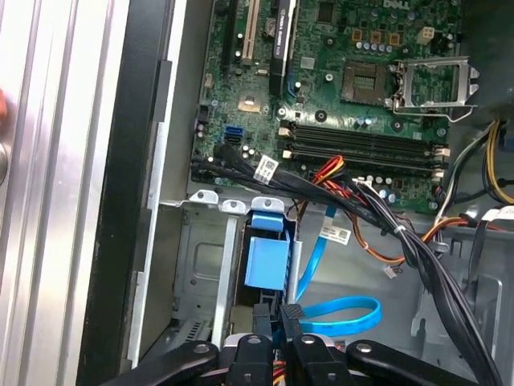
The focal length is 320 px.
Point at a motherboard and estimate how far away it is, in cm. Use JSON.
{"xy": [313, 80], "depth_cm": 31.3}
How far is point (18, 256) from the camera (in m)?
0.333
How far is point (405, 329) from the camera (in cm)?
32.0
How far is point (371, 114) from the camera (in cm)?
31.1
